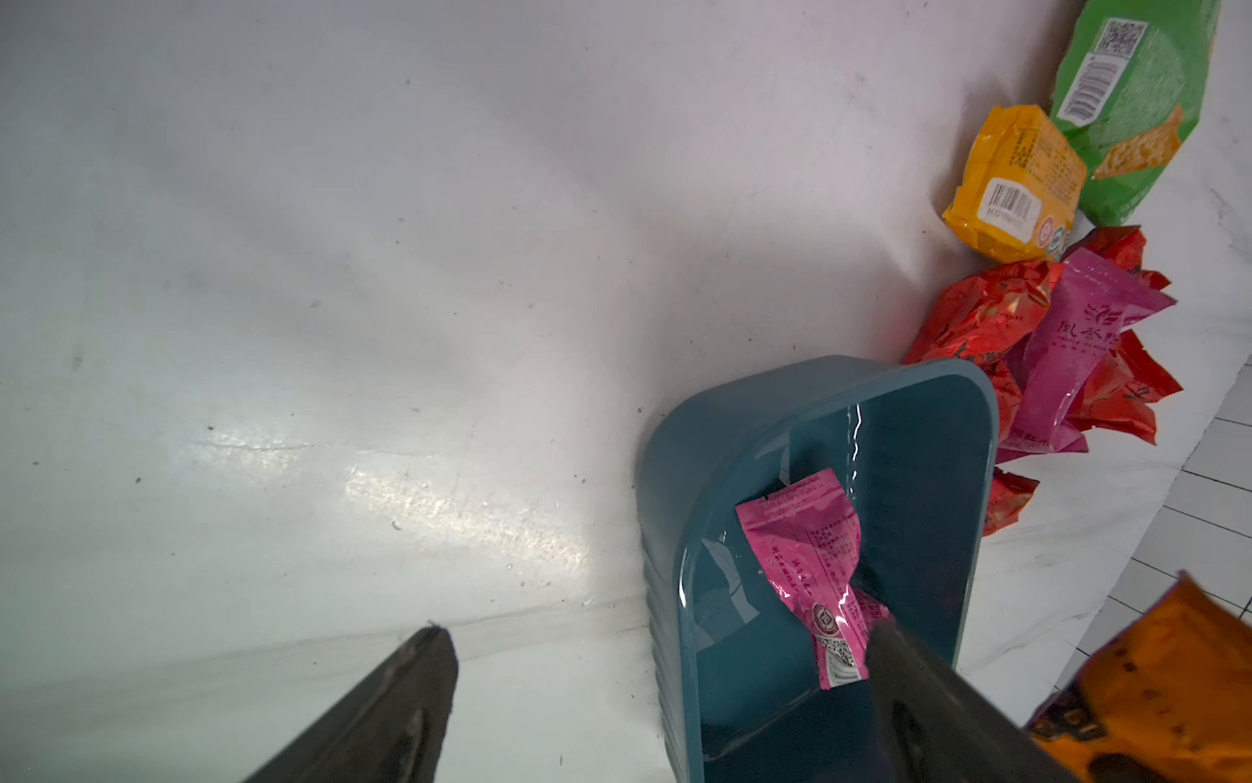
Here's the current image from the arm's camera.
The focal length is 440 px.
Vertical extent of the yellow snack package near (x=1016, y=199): 2.8 cm
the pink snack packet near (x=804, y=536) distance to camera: 21.0 cm
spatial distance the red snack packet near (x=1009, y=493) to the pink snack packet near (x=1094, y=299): 11.1 cm
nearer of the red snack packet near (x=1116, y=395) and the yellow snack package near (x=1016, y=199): the yellow snack package
